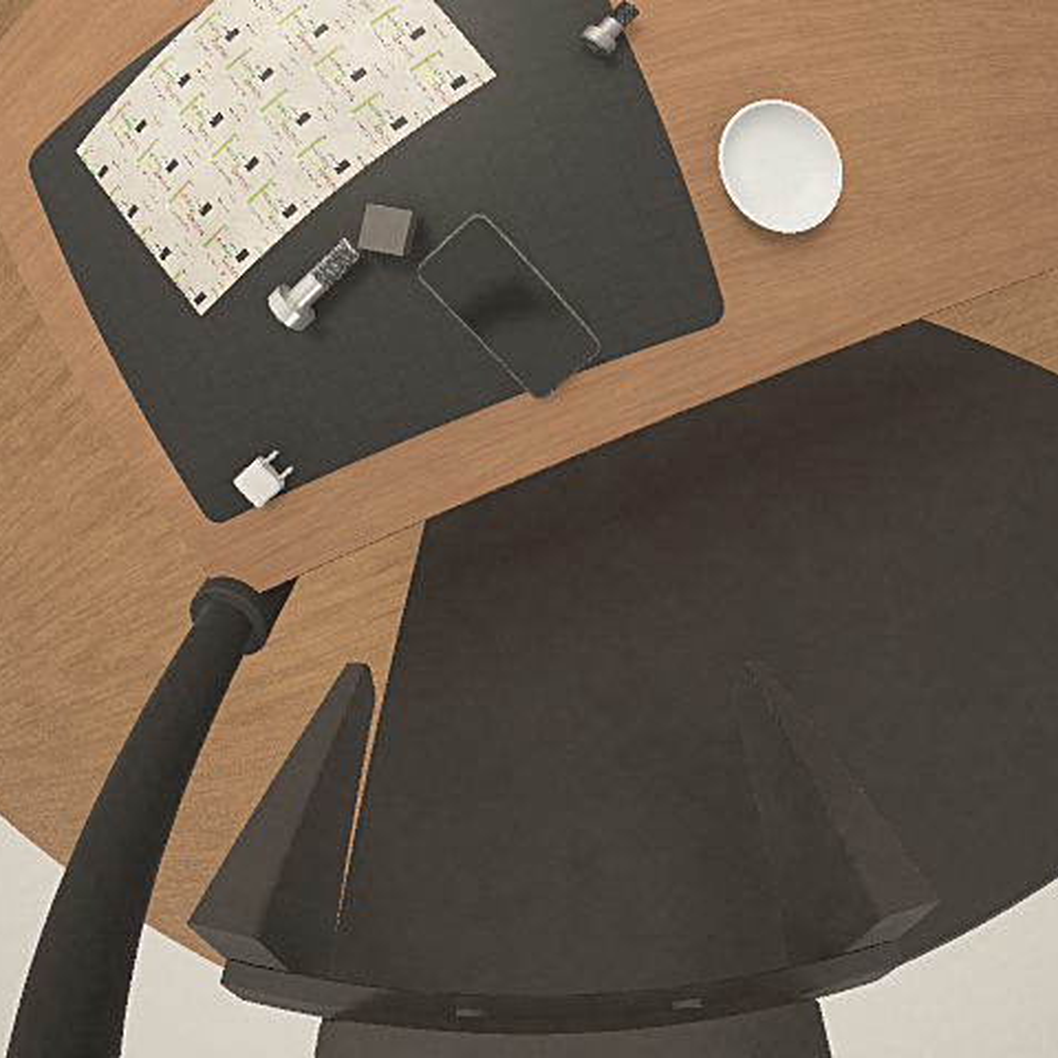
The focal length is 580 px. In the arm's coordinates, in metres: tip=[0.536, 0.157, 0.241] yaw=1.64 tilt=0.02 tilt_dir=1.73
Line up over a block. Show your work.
Block: pixel (389, 230)
Where the gripper would land: (525, 373)
Error right in the image ≈ -0.094 m
Error up in the image ≈ 0.112 m
Image right, in the arm's axes = (cos(yaw), sin(yaw)) = (cos(1.64), sin(1.64)) = (-0.069, 0.998)
Image up, in the arm's axes = (-sin(yaw), cos(yaw)) = (-0.998, -0.069)
Move = error right × image right + error up × image up = -0.094 × (-0.069, 0.998) + 0.112 × (-0.998, -0.069) = (-0.105, -0.102) m
Goal = tip + move = (0.536, 0.157) + (-0.105, -0.102) = (0.431, 0.055) m
Distance to move = √((-0.105)² + (-0.102)²) = 0.146 m
Lined up before the move (within 0.02 m)? 0.146 ≥ 0.02, so no
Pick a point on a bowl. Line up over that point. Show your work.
Bowl: pixel (781, 166)
Where the gripper would land: (525, 373)
Error right in the image ≈ 0.197 m
Error up in the image ≈ 0.178 m
Image right, in the arm's axes = (cos(yaw), sin(yaw)) = (cos(1.64), sin(1.64)) = (-0.069, 0.998)
Image up, in the arm's axes = (-sin(yaw), cos(yaw)) = (-0.998, -0.069)
Move = error right × image right + error up × image up = 0.197 × (-0.069, 0.998) + 0.178 × (-0.998, -0.069) = (-0.191, 0.184) m
Goal = tip + move = (0.536, 0.157) + (-0.191, 0.184) = (0.345, 0.341) m
Distance to move = √((-0.191)² + 0.184²) = 0.265 m
Lined up before the move (within 0.02 m)? 0.265 ≥ 0.02, so no
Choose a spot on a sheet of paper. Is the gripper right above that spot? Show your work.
Sheet of paper: pixel (267, 122)
Where the gripper would land: (525, 373)
Error right in the image ≈ -0.194 m
Error up in the image ≈ 0.211 m
Image right, in the arm's axes = (cos(yaw), sin(yaw)) = (cos(1.64), sin(1.64)) = (-0.069, 0.998)
Image up, in the arm's axes = (-sin(yaw), cos(yaw)) = (-0.998, -0.069)
Move = error right × image right + error up × image up = -0.194 × (-0.069, 0.998) + 0.211 × (-0.998, -0.069) = (-0.197, -0.208) m
Goal = tip + move = (0.536, 0.157) + (-0.197, -0.208) = (0.339, -0.051) m
Distance to move = √((-0.197)² + (-0.208)²) = 0.286 m
Lined up (within 0.02 m)? 0.286 ≥ 0.02, so no
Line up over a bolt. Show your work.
Bolt: pixel (300, 298)
Where the gripper would land: (525, 373)
Error right in the image ≈ -0.164 m
Error up in the image ≈ 0.067 m
Image right, in the arm's axes = (cos(yaw), sin(yaw)) = (cos(1.64), sin(1.64)) = (-0.069, 0.998)
Image up, in the arm's axes = (-sin(yaw), cos(yaw)) = (-0.998, -0.069)
Move = error right × image right + error up × image up = -0.164 × (-0.069, 0.998) + 0.067 × (-0.998, -0.069) = (-0.056, -0.168) m
Goal = tip + move = (0.536, 0.157) + (-0.056, -0.168) = (0.480, -0.011) m
Distance to move = √((-0.056)² + (-0.168)²) = 0.177 m
Lined up before the move (within 0.02 m)? 0.177 ≥ 0.02, so no
